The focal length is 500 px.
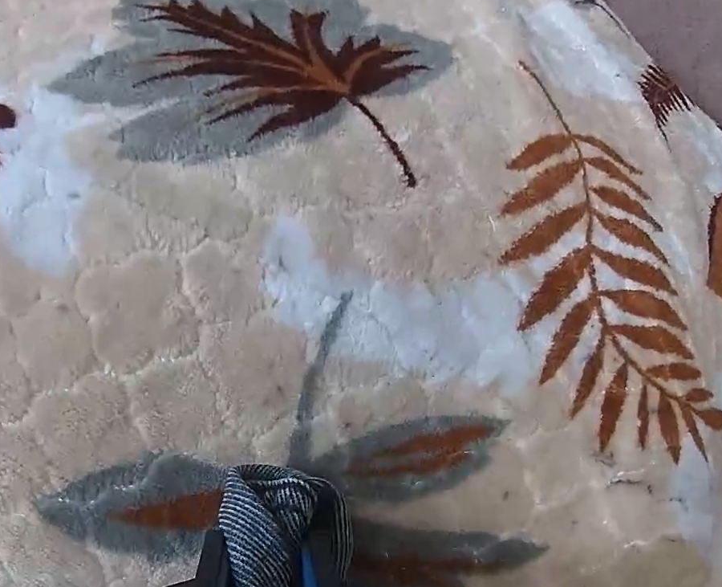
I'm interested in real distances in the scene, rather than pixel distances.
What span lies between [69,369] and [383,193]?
124 millimetres

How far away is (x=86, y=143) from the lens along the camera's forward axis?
0.509 feet

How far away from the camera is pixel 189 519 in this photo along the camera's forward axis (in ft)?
0.422

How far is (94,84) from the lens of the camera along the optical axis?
165mm

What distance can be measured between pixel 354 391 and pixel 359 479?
28 mm

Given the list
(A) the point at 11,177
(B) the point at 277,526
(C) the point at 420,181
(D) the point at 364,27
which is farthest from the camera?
(D) the point at 364,27

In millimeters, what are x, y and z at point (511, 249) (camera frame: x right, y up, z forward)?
(60, 19, 191)

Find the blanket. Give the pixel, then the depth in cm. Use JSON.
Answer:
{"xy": [171, 287], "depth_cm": 14.7}

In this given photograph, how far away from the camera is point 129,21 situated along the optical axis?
0.181 meters

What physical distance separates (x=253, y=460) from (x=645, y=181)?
0.781 feet

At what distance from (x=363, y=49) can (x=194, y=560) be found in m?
0.214

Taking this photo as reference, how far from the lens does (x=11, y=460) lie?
0.382ft

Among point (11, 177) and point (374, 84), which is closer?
point (11, 177)

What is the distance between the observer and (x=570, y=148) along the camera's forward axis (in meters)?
0.216

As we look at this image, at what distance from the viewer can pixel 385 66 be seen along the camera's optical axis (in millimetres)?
205

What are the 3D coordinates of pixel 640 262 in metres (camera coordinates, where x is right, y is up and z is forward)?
(0.131, 0.022, 0.205)

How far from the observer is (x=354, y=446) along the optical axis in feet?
0.490

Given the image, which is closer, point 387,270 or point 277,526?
point 277,526

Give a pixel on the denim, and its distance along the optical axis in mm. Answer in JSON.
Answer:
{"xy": [274, 513], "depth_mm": 114}
